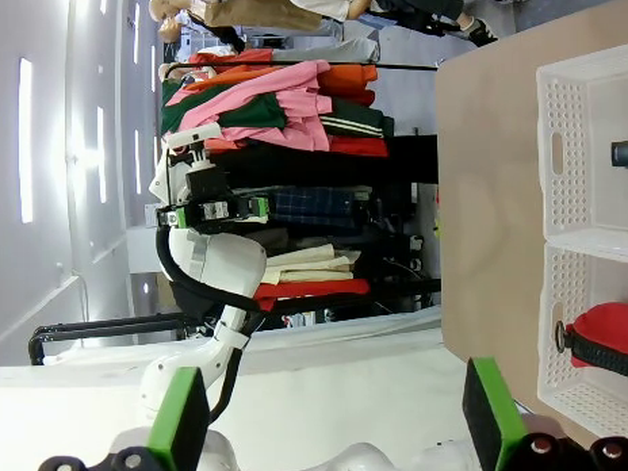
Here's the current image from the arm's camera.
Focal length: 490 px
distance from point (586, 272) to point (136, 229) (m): 5.27
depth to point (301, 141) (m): 1.82
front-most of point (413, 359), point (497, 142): point (497, 142)
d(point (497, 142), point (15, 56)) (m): 3.30
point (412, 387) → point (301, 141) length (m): 1.10
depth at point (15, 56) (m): 2.79
